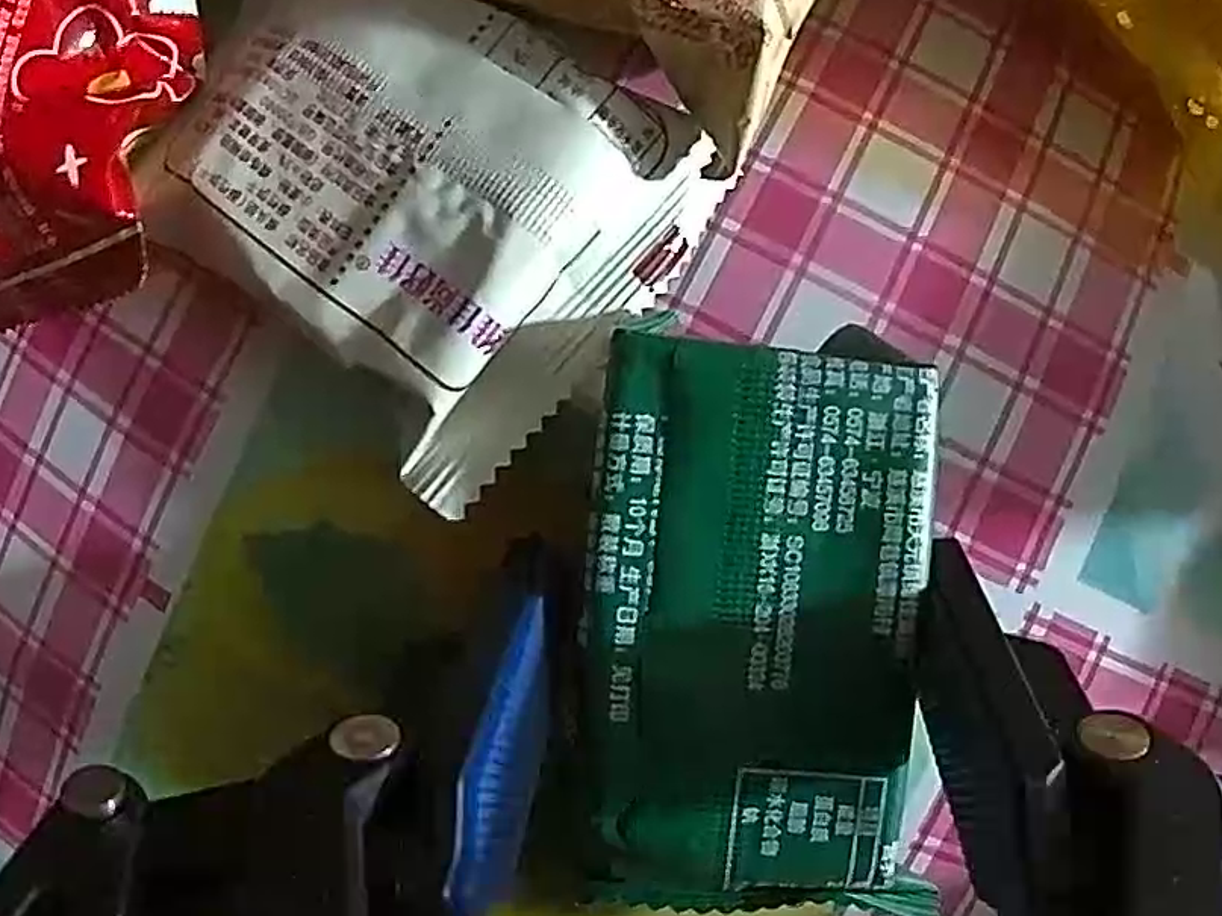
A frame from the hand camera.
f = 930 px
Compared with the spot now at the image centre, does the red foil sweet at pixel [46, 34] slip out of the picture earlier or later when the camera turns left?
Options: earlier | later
later
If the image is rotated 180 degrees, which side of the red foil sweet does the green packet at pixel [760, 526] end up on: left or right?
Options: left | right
left
